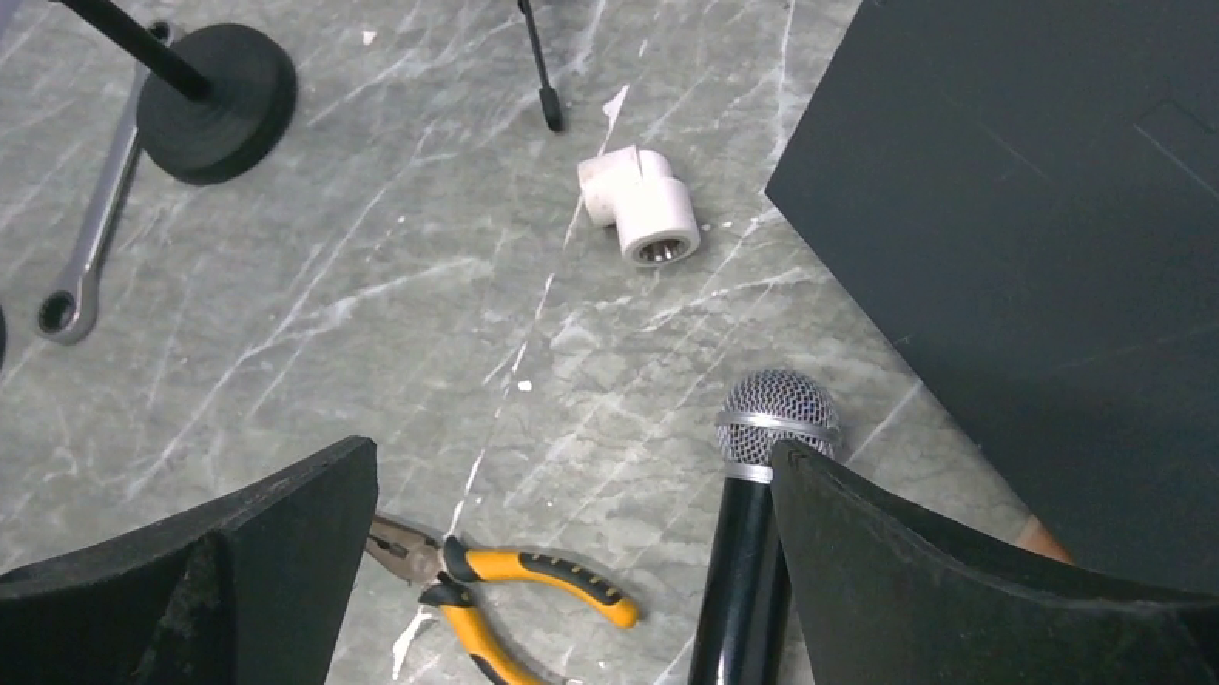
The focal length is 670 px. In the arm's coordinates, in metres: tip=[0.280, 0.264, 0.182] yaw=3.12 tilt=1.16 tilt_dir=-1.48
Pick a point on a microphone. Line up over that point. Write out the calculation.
Microphone: at (781, 408)
Spot straight below the gripper: (679, 506)
Error right in the picture ~ 0.047 m
Error up in the picture ~ 0.034 m
Picture right, in the arm's axes = (cos(yaw), sin(yaw)) = (cos(3.12), sin(3.12)) = (-1.000, 0.022)
Picture up, in the arm's axes = (-sin(yaw), cos(yaw)) = (-0.022, -1.000)
Move = error right * picture right + error up * picture up = 0.047 * (-1.000, 0.022) + 0.034 * (-0.022, -1.000) = (-0.048, -0.033) m
Target = tip + move = (0.280, 0.264) + (-0.048, -0.033) = (0.232, 0.231) m
Length of the move = sqrt((-0.048)**2 + (-0.033)**2) = 0.058 m
Lined up before the move (within 0.02 m)? 0.058 >= 0.02, so no
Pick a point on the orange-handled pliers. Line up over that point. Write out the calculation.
Orange-handled pliers: at (426, 562)
Spot straight below the gripper: (679, 506)
Error right in the picture ~ -0.120 m
Error up in the picture ~ -0.025 m
Picture right, in the arm's axes = (cos(yaw), sin(yaw)) = (cos(3.12), sin(3.12)) = (-1.000, 0.022)
Picture up, in the arm's axes = (-sin(yaw), cos(yaw)) = (-0.022, -1.000)
Move = error right * picture right + error up * picture up = -0.120 * (-1.000, 0.022) + (-0.025) * (-0.022, -1.000) = (0.121, 0.022) m
Target = tip + move = (0.280, 0.264) + (0.121, 0.022) = (0.401, 0.286) m
Length of the move = sqrt(0.121**2 + 0.022**2) = 0.123 m
Lined up before the move (within 0.02 m)? 0.123 >= 0.02, so no
